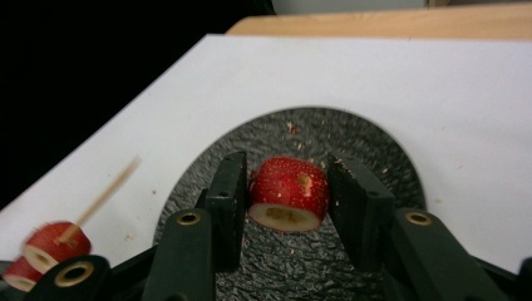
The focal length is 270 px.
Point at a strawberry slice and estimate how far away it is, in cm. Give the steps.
Location: (289, 184)
Opposite edges: (250, 193), (328, 193)
Apparent size = 328 - 250 = 78 px
Physical size ~ 2.6 cm
Distance from the camera = focal length * physical size / apparent size = 270 * 2.6 / 78 = 9.0 cm
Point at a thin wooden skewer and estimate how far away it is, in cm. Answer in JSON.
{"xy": [132, 166], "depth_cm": 36.1}
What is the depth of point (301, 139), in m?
0.24
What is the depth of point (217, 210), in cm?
7.2
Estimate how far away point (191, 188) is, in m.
0.26
